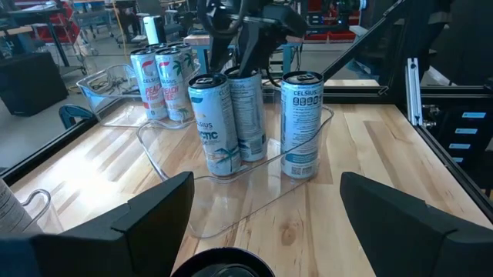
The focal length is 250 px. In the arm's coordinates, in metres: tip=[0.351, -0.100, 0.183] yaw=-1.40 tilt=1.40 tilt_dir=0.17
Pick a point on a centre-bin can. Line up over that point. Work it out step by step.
Centre-bin can: at (301, 122)
Going straight down, the gripper lands: below the picture
Offset right in the picture ~ 0.059 m
Offset up in the picture ~ 0.225 m
Picture right, in the arm's axes = (cos(yaw), sin(yaw)) = (cos(-1.40), sin(-1.40)) = (0.170, -0.985)
Picture up, in the arm's axes = (-sin(yaw), cos(yaw)) = (0.985, 0.170)
Move = offset right * picture right + offset up * picture up = 0.059 * (0.170, -0.985) + 0.225 * (0.985, 0.170) = (0.232, -0.020) m
Goal = tip + move = (0.351, -0.100) + (0.232, -0.020) = (0.583, -0.120) m
Length of the move = sqrt(0.232**2 + (-0.020)**2) = 0.233 m
Lined up before moving (within 0.02 m)? 0.233 >= 0.02, so no
